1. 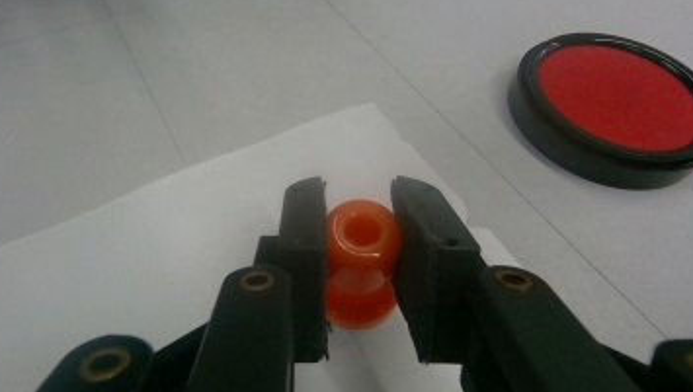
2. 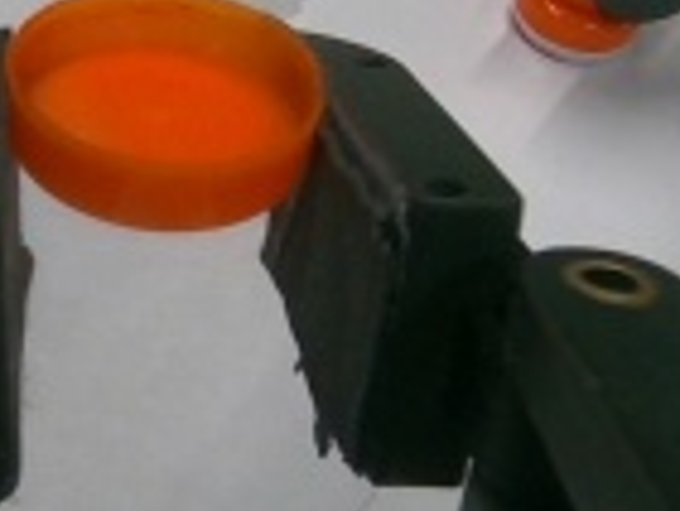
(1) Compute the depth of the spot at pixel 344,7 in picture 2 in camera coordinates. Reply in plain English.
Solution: Roughly 232 millimetres from the viewpoint.
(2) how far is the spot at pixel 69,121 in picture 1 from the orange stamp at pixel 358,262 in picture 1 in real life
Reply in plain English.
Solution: Around 127 millimetres.
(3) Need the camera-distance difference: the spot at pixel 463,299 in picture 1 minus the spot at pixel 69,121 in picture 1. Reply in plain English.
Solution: About -78 millimetres.
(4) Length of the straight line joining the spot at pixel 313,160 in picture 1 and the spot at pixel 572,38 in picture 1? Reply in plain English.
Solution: Straight line: 116 millimetres.
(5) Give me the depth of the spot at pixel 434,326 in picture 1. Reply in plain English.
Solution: Roughly 69 millimetres.
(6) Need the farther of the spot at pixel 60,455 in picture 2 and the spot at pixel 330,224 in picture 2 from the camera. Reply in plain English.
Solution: That would be the spot at pixel 60,455 in picture 2.
